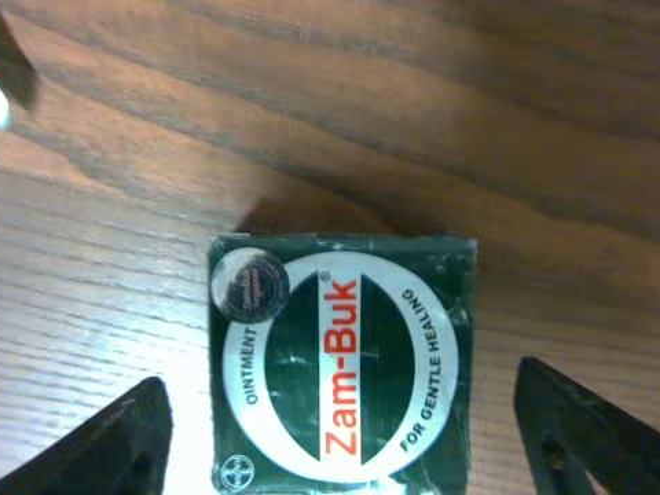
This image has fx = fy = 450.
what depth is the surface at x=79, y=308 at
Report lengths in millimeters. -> About 126 millimeters.
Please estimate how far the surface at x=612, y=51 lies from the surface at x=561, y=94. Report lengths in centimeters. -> About 1.8 centimeters.
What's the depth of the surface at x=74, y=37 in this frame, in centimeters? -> About 12.1 centimeters.
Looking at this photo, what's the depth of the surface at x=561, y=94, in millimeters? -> About 124 millimeters.
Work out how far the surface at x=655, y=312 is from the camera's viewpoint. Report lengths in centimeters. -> About 12.8 centimeters.
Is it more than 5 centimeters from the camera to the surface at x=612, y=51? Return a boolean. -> True
